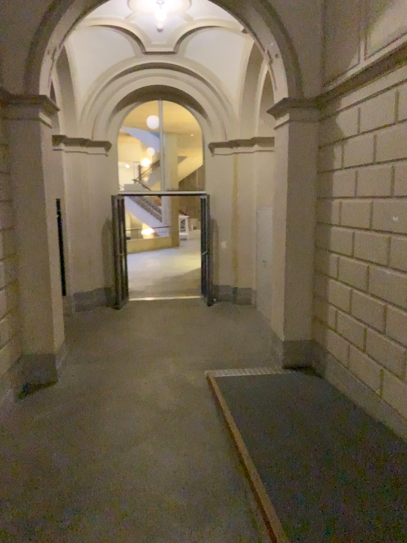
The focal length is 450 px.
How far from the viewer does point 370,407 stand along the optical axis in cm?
393

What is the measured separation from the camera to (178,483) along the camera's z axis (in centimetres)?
328

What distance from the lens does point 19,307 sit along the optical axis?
4801 millimetres

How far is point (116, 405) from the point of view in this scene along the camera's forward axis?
14.8 ft

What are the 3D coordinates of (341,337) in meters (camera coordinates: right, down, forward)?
(1.41, 0.73, 4.60)

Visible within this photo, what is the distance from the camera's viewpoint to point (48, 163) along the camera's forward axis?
495 cm

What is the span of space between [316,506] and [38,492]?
1906 mm

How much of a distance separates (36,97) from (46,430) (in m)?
3.27

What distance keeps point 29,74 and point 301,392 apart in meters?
4.25

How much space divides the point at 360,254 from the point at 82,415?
2.99m

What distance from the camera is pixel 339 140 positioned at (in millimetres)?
4555

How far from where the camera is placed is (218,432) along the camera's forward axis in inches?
157

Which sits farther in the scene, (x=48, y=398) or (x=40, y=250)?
(x=40, y=250)

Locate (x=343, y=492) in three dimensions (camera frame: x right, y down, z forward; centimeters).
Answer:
(87, 139, 278)

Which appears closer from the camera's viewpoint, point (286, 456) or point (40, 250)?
point (286, 456)

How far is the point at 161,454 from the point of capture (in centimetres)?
366

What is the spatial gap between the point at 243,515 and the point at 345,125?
11.5 feet

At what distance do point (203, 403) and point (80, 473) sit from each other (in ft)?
4.92

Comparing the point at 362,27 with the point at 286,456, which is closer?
the point at 286,456

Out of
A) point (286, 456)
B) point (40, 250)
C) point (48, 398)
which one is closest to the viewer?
point (286, 456)

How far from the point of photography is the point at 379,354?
3777mm

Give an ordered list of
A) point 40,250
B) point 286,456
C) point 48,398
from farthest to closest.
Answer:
point 40,250, point 48,398, point 286,456

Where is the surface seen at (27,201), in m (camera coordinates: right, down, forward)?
(-1.86, -0.68, 4.80)
